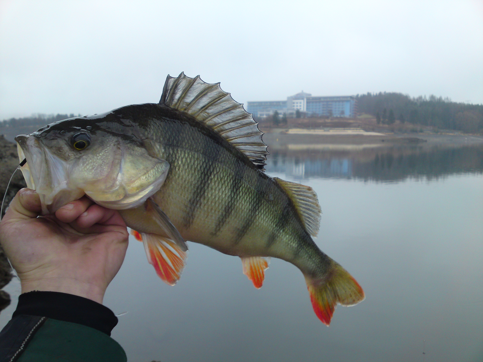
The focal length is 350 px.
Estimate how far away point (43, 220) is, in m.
0.38
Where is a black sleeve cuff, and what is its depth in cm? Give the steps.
Pixel: (67, 310)
Endpoints: (19, 299), (116, 319)
Apparent span = √((116 - 19)² + (319 - 299)²) = 99 px
Actual span ≈ 9.2 cm
Distance = focal length · actual span / apparent span = 350 · 9.2 / 99 = 32.5 cm
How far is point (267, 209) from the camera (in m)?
0.45
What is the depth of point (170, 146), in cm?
38.4
